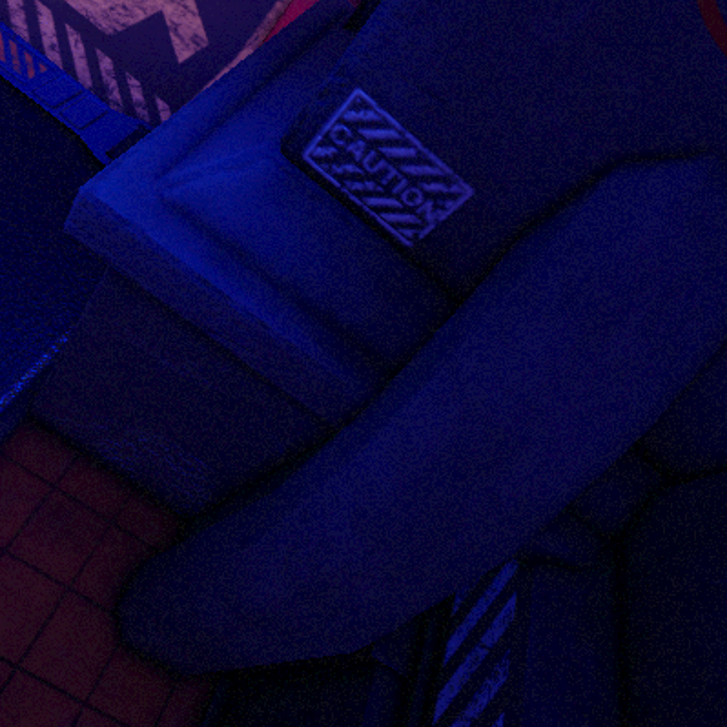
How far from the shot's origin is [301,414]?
15.2ft

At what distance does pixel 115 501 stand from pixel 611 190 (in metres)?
5.79

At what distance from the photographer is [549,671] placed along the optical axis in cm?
405

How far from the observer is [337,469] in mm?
3508

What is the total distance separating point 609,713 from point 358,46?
4.16m

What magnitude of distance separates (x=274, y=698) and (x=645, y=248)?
497cm

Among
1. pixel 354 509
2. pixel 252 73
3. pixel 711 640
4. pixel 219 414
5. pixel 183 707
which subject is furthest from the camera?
pixel 183 707

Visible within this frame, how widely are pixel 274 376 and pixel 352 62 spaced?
6.60ft

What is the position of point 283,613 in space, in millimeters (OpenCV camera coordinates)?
(-516, 1555, 3920)

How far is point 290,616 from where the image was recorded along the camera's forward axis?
3927 mm

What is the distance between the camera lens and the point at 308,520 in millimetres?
3635

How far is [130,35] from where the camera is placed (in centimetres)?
965

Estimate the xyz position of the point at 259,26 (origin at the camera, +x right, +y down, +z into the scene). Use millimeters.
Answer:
(-2319, -7525, 12096)

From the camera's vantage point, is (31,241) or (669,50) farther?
(31,241)

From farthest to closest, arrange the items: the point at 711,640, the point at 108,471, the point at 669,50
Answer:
the point at 108,471 → the point at 711,640 → the point at 669,50

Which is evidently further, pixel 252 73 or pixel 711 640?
pixel 252 73

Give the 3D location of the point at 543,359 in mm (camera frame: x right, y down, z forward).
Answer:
(907, -35, 2991)

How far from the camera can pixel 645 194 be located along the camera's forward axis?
287 cm

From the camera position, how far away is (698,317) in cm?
304

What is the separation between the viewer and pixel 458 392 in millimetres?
3146

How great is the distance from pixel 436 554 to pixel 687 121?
102 inches

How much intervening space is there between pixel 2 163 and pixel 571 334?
25.3ft
